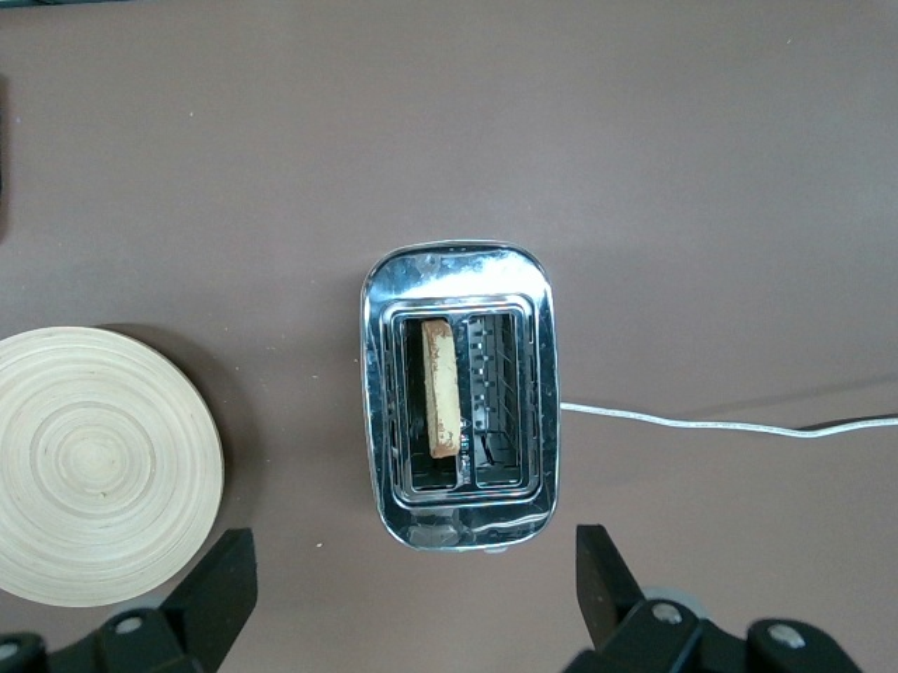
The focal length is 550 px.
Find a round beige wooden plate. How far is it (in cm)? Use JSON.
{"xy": [110, 447], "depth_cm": 58.9}
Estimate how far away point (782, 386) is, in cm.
62.6
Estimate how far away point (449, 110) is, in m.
0.584
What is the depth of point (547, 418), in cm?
43.8
